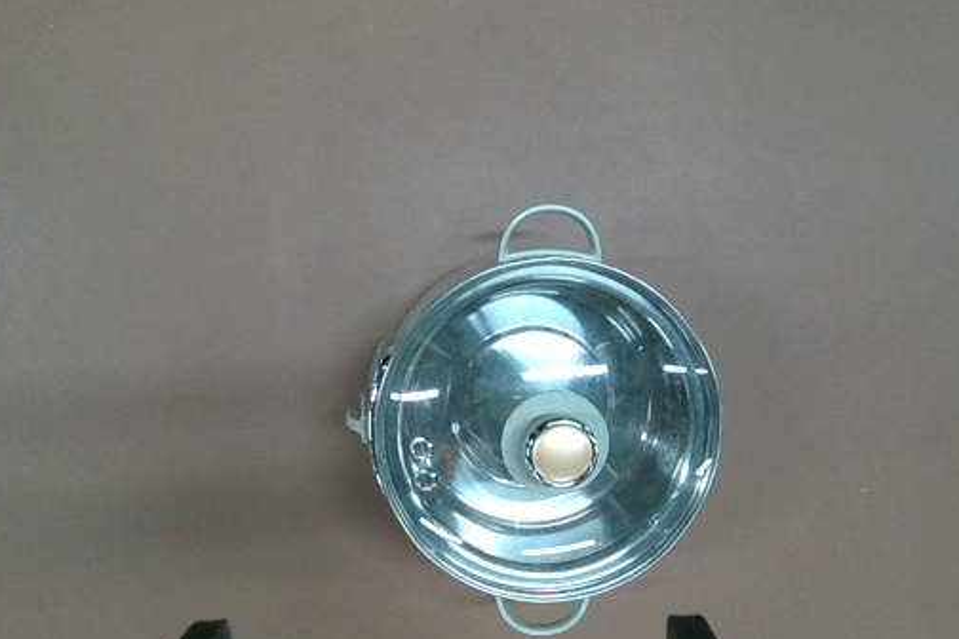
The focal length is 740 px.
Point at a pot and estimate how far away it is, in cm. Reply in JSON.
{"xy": [535, 421], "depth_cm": 46.4}
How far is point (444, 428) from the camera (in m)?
0.584
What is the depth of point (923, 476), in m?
0.669
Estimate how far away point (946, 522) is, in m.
0.676
